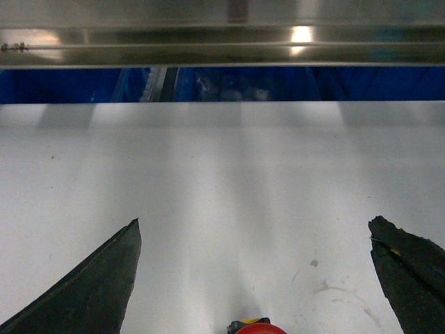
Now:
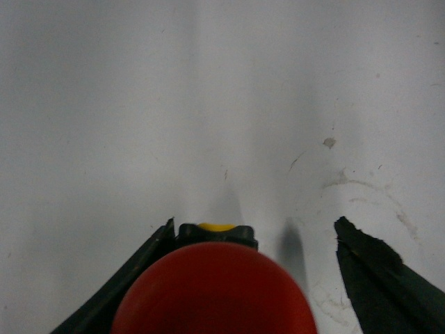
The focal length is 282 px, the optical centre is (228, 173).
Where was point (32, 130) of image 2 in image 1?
[134, 265]
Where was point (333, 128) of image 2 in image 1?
[315, 254]
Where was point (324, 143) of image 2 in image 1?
[311, 264]
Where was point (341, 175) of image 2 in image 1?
[324, 284]
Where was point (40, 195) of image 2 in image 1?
[140, 307]
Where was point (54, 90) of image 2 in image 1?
[147, 239]
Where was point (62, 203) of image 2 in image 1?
[153, 312]
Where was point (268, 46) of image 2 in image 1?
[271, 206]
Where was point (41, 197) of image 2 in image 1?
[140, 309]
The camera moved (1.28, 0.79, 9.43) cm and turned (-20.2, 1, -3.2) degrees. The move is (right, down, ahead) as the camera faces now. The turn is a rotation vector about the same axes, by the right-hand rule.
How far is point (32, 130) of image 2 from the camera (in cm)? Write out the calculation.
In image 1: (134, 265)
Lens distortion: small
Without the rotation = (134, 265) rotated by (20.2, -1, 3.2) degrees = (131, 158)
Disparity in x = 131 − 32 = 99 px
Pixels from centre = 131 − 228 = -97 px
Depth = (focal length × move right − pixels from centre × move ahead) / disparity = (282 × 1.28 − (-97) × 9.43) / 99 = (360.96 − (-914.71)) / 99 = 1275.67 / 99 = 12.9 cm
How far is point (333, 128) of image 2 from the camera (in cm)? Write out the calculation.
In image 1: (315, 254)
Lens distortion: small
Without the rotation = (315, 254) rotated by (20.2, -1, 3.2) degrees = (305, 157)
Disparity in y = 157 − 128 = 29 px
Pixels from centre = 157 − 173 = -16 px
Depth = (focal length × move down − pixels from centre × move ahead) / disparity = (282 × 0.79 − (-16) × 9.43) / 29 = (222.78 − (-150.88)) / 29 = 373.66 / 29 = 12.9 cm
